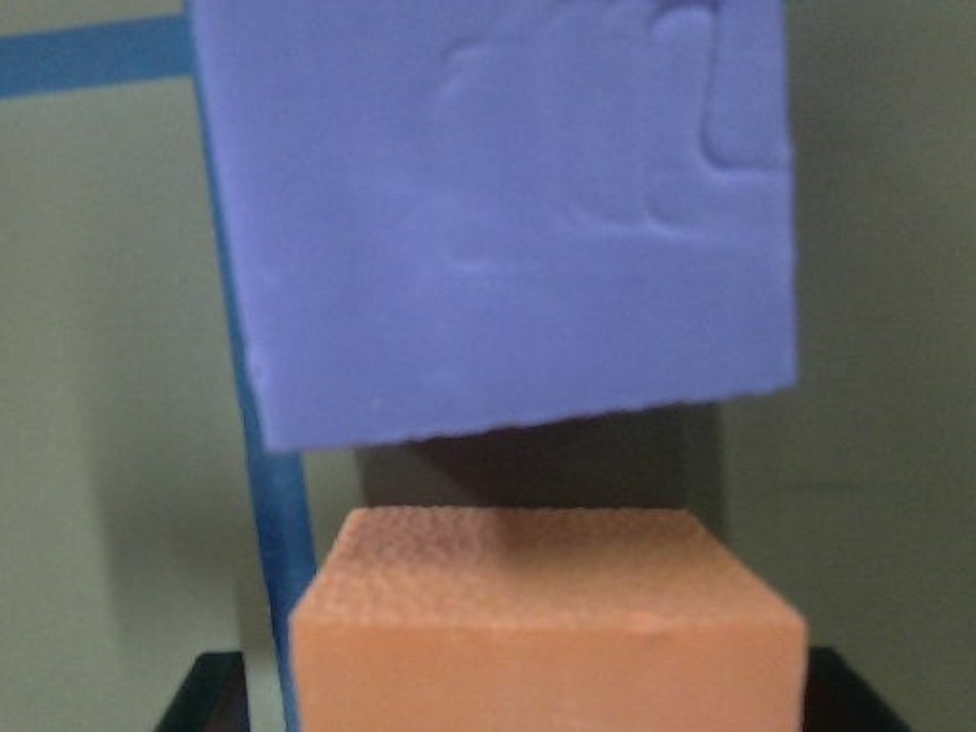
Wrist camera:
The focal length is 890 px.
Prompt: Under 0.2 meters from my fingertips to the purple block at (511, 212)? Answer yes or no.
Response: yes

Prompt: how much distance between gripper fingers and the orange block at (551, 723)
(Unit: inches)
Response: 2.1

